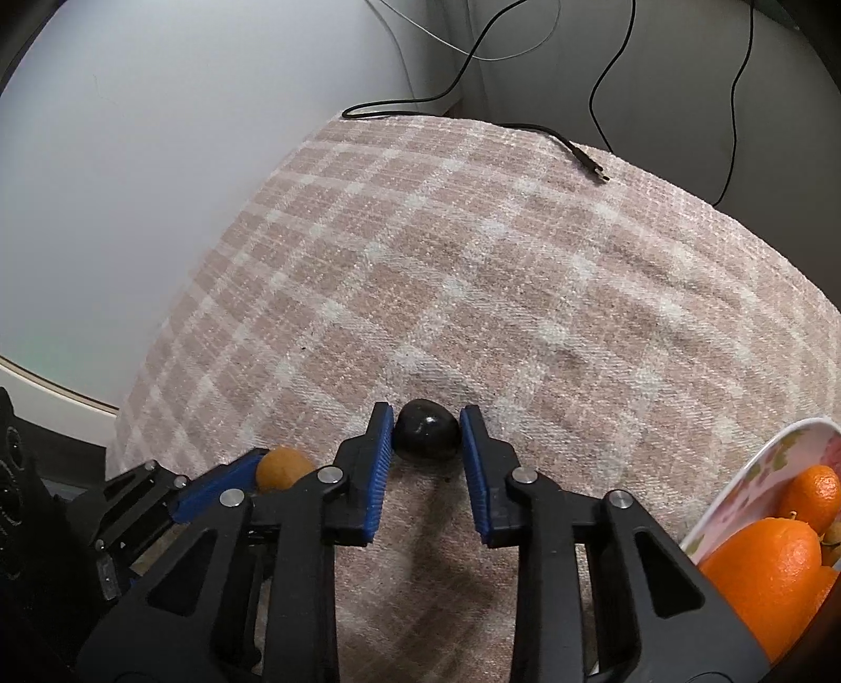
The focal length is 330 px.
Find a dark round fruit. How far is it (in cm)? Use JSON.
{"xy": [427, 432], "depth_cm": 11.3}
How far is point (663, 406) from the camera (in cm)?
10.3
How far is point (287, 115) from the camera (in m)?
0.232
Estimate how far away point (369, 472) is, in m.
0.083
